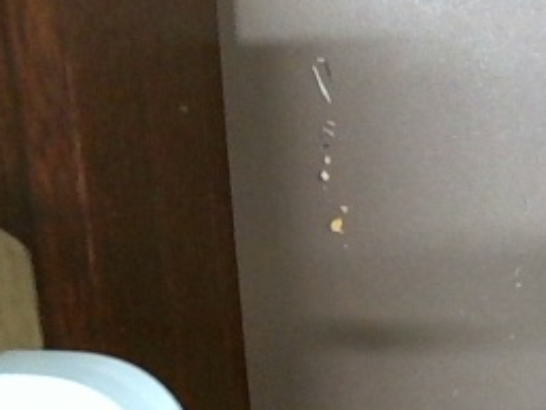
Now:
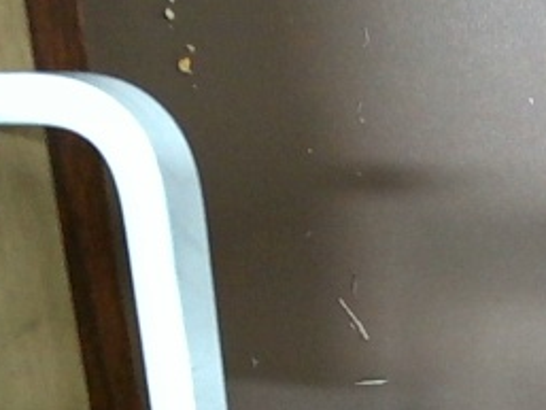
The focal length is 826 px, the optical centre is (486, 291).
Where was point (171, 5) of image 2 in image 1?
[326, 167]
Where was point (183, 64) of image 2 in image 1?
[335, 225]
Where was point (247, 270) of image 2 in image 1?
out of view
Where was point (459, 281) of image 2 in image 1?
out of view
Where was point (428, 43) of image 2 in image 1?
out of view
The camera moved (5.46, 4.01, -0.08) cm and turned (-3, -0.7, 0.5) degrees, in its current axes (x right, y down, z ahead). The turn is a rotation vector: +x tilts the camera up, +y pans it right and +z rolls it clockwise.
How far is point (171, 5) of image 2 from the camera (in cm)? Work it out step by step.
Same point in image 1: (326, 167)
Lens distortion: small
Corrected for the turn = (326, 167) rotated by (3, 0.7, -0.5) degrees = (334, 124)
Shift in x = 334 − 171 = 163 px
Pixels from centre = 334 − 486 = -152 px
Depth = (focal length × move right − pixels from centre × move ahead) / shift = (826 × 5.46 − (-152) × (-0.08)) / 163 = (4509.96 − 12.16) / 163 = 4497.8 / 163 = 27.6 cm
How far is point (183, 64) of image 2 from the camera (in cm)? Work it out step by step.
Same point in image 1: (335, 225)
Lens distortion: small
Corrected for the turn = (335, 225) rotated by (3, 0.7, -0.5) degrees = (344, 183)
Shift in x = 344 − 183 = 161 px
Pixels from centre = 344 − 486 = -142 px
Depth = (focal length × move right − pixels from centre × move ahead) / shift = (826 × 5.46 − (-142) × (-0.08)) / 161 = (4509.96 − 11.36) / 161 = 4498.6 / 161 = 27.9 cm
